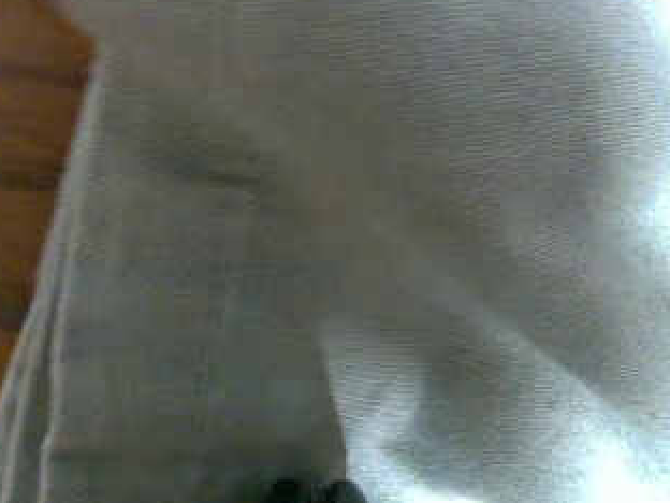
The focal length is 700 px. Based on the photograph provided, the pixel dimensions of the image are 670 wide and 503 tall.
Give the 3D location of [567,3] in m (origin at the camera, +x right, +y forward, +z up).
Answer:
(0.032, 0.097, 0.034)

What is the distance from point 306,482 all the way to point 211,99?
0.055 m

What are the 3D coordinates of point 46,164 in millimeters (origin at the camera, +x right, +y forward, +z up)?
(-34, 80, 10)

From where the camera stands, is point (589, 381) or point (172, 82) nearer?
point (172, 82)

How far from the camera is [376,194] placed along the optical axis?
9.5cm

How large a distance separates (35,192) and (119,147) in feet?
0.036

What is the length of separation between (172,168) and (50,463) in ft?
0.132

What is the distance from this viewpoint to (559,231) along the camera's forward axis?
0.102 m

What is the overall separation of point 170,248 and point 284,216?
1.5 cm

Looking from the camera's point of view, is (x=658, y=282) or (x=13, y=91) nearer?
(x=13, y=91)

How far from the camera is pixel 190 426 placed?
9.3cm

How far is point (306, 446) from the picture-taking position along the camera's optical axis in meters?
0.099

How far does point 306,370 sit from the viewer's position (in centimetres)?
9.7

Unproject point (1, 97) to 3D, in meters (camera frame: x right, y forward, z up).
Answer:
(-0.038, 0.078, 0.017)

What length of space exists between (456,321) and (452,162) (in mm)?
23

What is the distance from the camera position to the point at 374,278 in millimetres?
98

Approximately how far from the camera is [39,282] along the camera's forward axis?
82mm

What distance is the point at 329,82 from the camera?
89 millimetres

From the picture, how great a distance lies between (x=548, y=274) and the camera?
0.340 ft
